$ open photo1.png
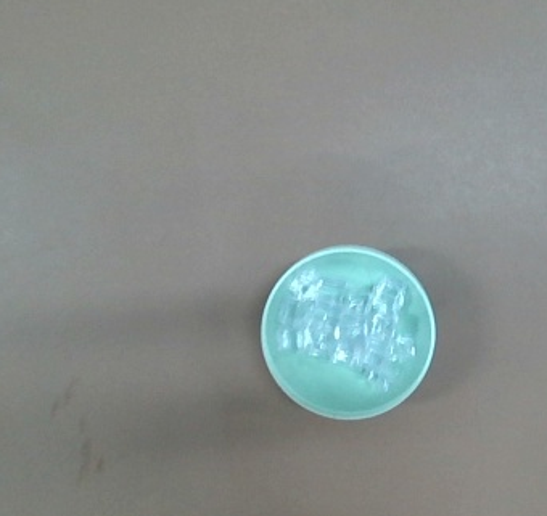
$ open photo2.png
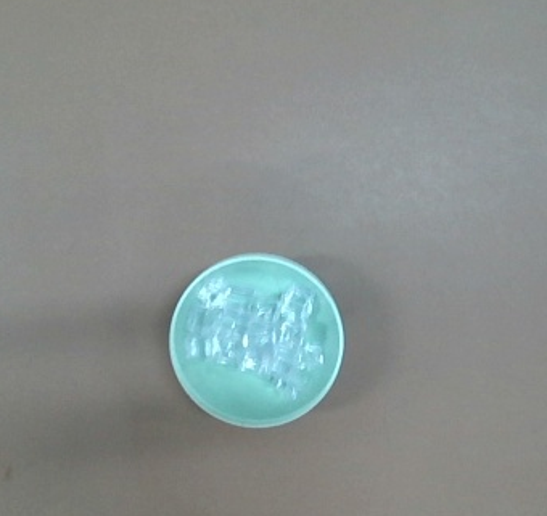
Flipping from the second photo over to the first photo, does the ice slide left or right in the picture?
right

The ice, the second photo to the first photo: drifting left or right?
right

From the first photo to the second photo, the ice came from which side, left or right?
right

